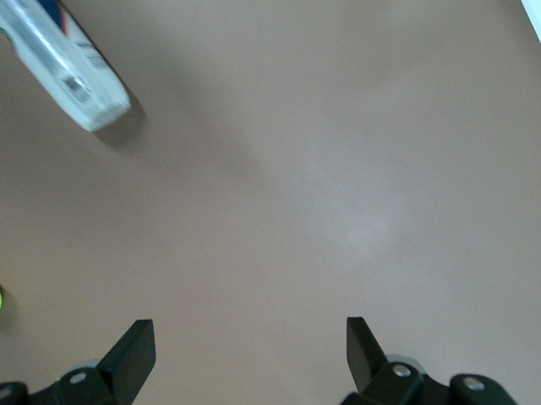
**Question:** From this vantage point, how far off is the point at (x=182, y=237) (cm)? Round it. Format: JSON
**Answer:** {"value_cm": 48}

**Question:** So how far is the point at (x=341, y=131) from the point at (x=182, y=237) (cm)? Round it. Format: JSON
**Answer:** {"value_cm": 27}

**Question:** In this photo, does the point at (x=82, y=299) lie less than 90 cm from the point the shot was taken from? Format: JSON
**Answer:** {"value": true}

